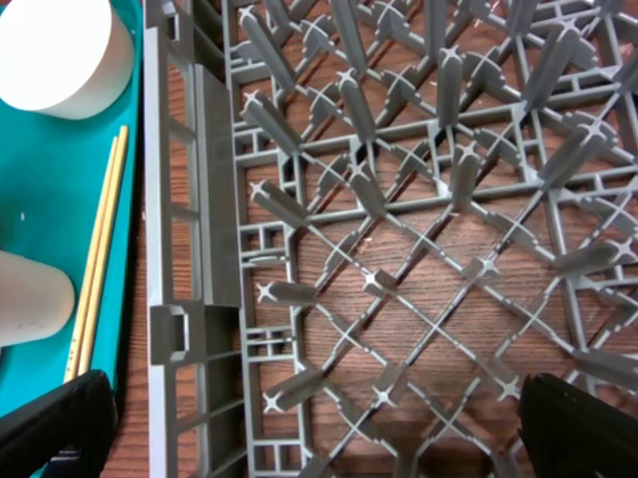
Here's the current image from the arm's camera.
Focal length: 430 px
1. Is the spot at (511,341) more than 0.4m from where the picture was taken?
nope
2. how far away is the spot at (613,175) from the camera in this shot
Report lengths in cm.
about 25.0cm
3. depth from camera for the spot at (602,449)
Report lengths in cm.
about 7.0cm
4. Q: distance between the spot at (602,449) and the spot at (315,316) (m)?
about 0.227m
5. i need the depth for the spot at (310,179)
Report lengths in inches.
about 12.1in
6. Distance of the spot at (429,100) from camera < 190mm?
nope
